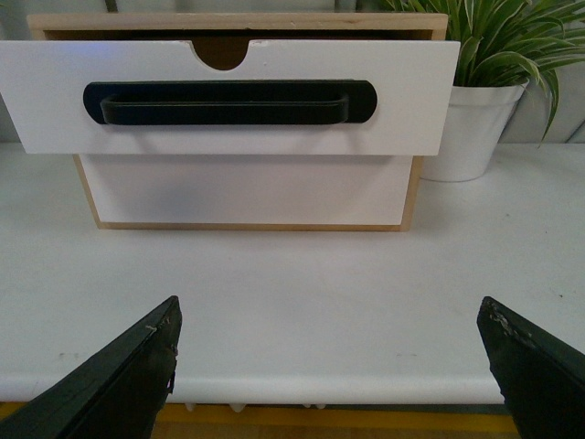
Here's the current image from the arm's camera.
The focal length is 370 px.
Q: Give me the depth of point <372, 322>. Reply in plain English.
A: Point <372, 322> has a depth from the camera of 29.0 centimeters.
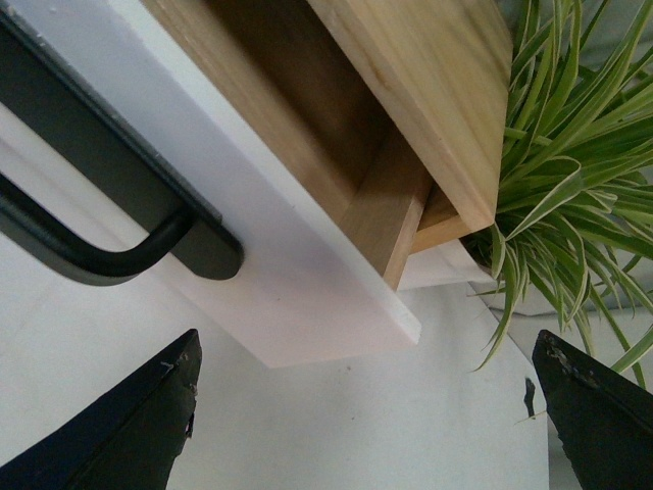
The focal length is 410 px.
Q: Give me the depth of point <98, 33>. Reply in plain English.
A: Point <98, 33> has a depth from the camera of 9.2 centimeters.
